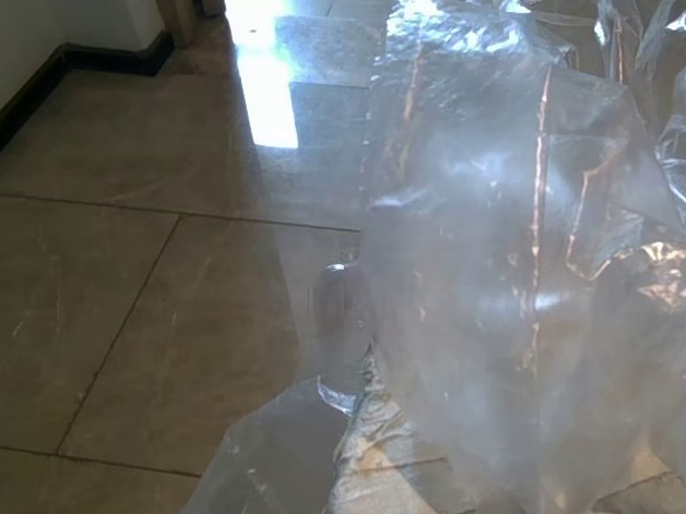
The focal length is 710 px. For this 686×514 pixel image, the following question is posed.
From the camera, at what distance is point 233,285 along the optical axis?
3.358 feet

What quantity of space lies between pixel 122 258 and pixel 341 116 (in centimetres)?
45.4

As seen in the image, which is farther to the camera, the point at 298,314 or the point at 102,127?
the point at 102,127

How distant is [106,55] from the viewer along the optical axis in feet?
4.597

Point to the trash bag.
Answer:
[556, 211]

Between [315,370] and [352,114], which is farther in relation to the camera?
[352,114]

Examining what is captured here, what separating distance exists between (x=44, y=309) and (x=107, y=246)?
0.129 meters

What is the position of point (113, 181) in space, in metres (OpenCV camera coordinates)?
(-0.372, -0.123, 1.198)

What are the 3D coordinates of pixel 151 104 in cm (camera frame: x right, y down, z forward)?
(-35.0, -28.1, 134.1)

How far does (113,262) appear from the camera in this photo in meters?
1.072

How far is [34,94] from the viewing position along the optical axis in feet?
4.394

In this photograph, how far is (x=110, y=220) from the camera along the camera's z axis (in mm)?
1132

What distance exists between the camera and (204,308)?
39.33 inches

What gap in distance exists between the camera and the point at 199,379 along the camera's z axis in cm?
92.0

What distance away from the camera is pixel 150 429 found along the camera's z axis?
0.880m

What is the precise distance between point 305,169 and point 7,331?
49.1 centimetres

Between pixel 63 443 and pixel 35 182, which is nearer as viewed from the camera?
pixel 63 443

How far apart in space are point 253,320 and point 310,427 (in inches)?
7.48
